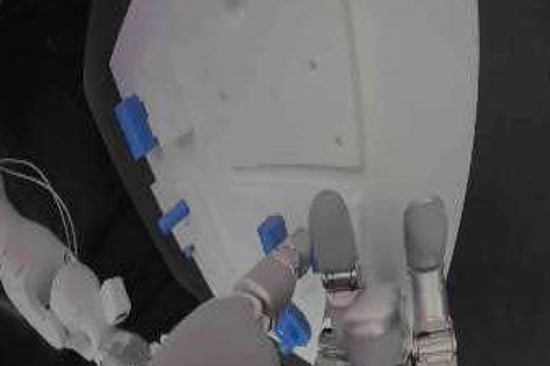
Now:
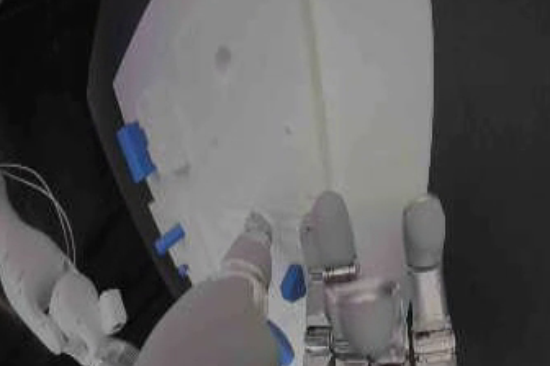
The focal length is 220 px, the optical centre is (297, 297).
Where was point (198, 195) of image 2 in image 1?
[204, 164]
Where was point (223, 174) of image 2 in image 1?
[234, 133]
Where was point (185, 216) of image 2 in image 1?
[190, 190]
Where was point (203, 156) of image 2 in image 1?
[210, 116]
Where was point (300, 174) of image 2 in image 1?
[329, 121]
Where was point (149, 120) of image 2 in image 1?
[149, 88]
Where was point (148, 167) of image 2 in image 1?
[148, 142]
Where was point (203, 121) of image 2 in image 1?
[210, 76]
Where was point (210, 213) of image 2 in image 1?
[218, 182]
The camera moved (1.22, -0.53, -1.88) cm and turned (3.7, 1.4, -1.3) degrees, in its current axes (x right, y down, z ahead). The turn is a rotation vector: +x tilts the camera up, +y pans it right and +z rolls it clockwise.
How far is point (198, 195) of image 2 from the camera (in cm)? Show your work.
In image 1: (204, 164)
Lens distortion: too large to triangulate
Estimated depth ≈ 19.7 cm
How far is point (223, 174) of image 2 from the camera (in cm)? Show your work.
In image 1: (234, 133)
Lens distortion: too large to triangulate
Estimated depth ≈ 15.1 cm
